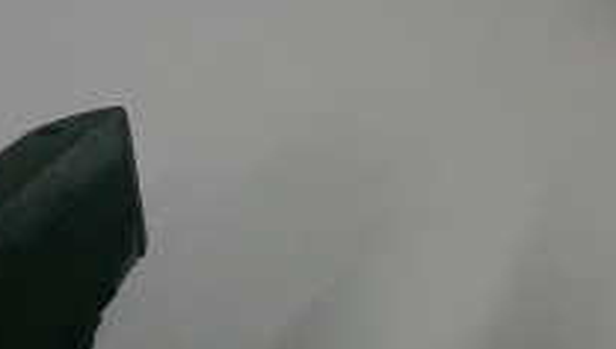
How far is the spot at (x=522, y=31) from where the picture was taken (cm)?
21.7
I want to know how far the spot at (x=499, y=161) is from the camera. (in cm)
17.4
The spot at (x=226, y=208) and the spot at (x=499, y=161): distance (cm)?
7.5
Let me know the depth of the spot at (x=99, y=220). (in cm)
8.5
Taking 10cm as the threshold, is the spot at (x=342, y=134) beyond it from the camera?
yes
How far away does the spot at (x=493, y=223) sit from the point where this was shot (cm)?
15.9
